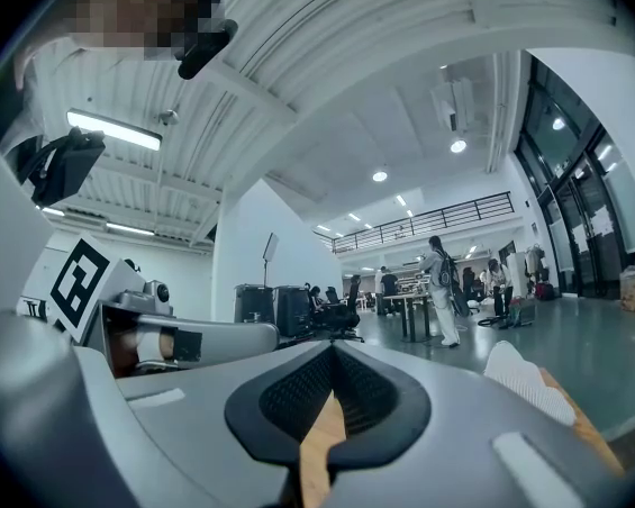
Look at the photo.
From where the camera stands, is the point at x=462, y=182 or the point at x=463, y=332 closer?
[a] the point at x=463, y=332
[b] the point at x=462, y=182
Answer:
a
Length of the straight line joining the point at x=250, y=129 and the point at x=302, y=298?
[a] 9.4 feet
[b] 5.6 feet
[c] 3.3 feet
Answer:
a
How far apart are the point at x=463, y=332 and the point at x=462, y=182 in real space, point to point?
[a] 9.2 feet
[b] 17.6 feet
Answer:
b
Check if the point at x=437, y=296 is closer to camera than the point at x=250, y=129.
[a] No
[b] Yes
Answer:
a
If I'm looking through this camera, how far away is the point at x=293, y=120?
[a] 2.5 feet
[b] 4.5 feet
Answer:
b
